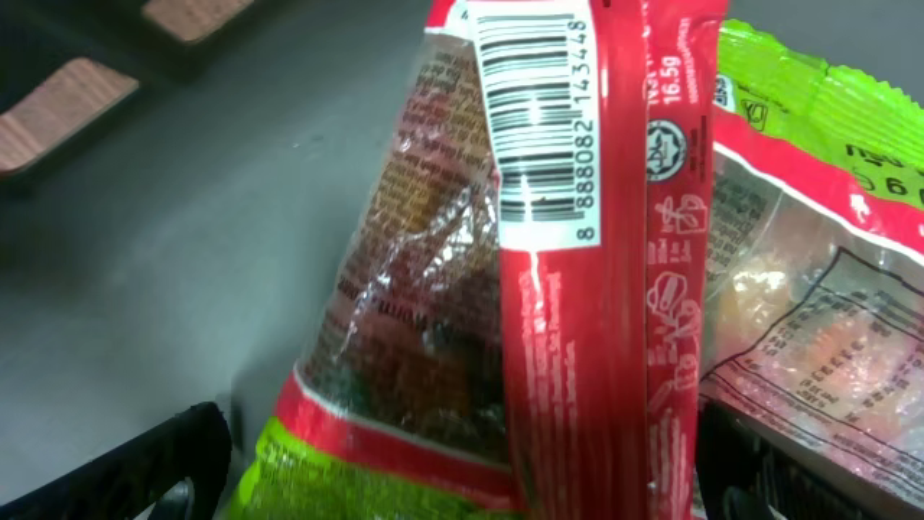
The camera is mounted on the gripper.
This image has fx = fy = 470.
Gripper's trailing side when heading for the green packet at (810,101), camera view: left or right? Left.
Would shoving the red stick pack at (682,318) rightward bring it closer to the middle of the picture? No.
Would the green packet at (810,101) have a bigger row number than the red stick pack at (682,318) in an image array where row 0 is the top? No.
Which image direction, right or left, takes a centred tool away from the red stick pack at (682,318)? Left.
